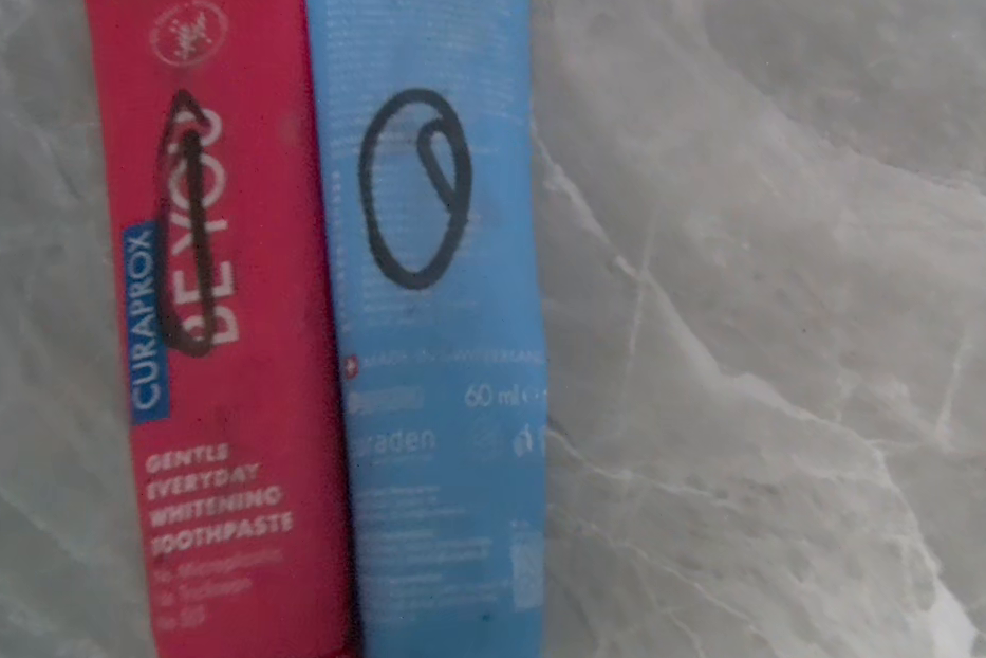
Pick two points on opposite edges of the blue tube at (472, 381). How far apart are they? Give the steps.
Real span ≈ 3.4 cm
Opposite edges: (342, 393), (545, 375)
Span in the image = sqrt((545 - 342)^2 + (393 - 375)^2) = 204 px
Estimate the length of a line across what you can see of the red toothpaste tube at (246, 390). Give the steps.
Real span ≈ 3.3 cm
Opposite edges: (130, 402), (335, 381)
Span in the image = sqrt((335 - 130)^2 + (402 - 381)^2) = 206 px
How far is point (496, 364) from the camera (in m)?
0.120
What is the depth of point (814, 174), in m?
0.151
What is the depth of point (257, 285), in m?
0.120
